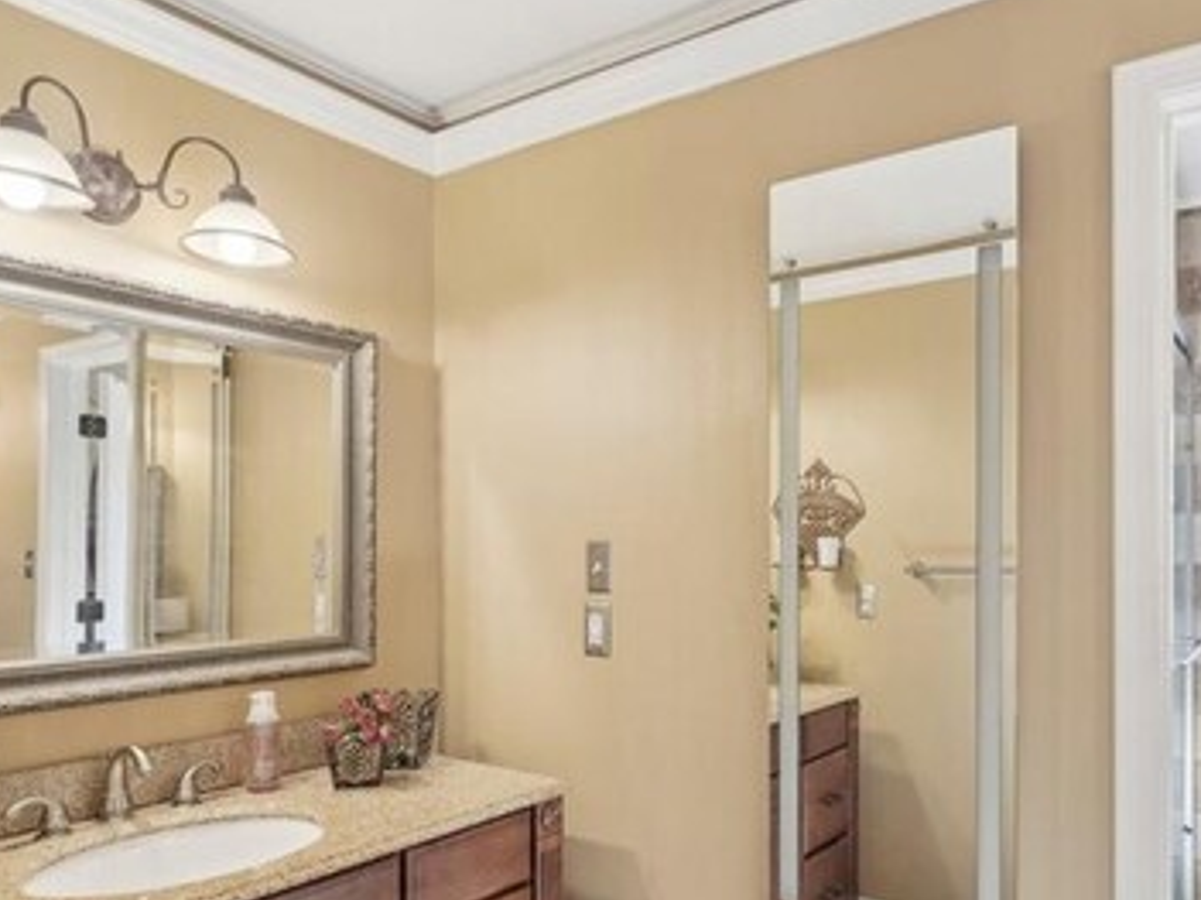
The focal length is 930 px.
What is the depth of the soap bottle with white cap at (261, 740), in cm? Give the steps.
Edges: (263, 688), (263, 792)
Actual span ≈ 21.5 cm
Span in the image = 792 - 688 = 104 px
Distance from the camera = focal length · actual span / span in the image = 930 · 21.5 / 104 = 192.3 cm
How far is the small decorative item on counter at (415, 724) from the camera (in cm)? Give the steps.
Edges: (419, 688), (408, 770)
Actual span ≈ 18.4 cm
Span in the image = √((419 - 408)² + (770 - 688)²) = 83 px
Distance from the camera = focal length · actual span / span in the image = 930 · 18.4 / 83 = 206.2 cm
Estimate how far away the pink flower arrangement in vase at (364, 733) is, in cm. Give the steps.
Edges: (364, 690), (354, 788)
Actual span ≈ 20.9 cm
Span in the image = √((364 - 354)² + (788 - 690)²) = 99 px
Distance from the camera = focal length · actual span / span in the image = 930 · 20.9 / 99 = 196.3 cm
